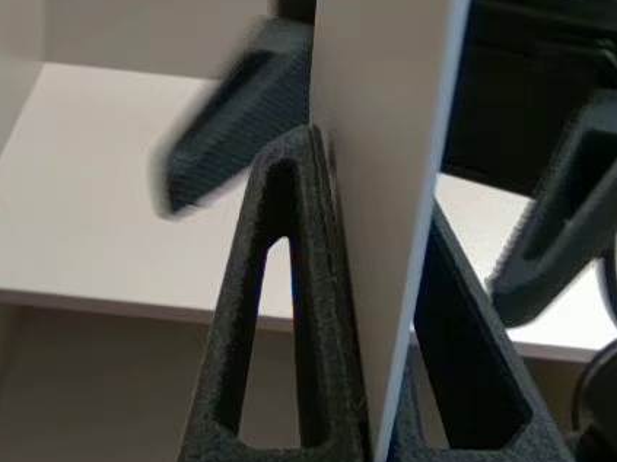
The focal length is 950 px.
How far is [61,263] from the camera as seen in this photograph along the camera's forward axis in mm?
847

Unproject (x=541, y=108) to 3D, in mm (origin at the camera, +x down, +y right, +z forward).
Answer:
(-32, 60, 252)

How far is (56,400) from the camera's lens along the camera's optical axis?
3.495 feet

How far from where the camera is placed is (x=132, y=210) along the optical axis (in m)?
0.921

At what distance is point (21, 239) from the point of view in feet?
2.820

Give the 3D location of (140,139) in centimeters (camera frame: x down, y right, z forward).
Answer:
(-9.9, -18.4, 101.2)

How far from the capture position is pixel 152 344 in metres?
1.146

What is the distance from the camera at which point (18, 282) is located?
81.7 cm

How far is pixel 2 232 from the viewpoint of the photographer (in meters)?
0.861

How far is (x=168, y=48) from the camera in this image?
3.621 ft

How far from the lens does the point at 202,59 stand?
1108mm

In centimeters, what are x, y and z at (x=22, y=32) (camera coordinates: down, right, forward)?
(-21.0, -30.5, 97.9)
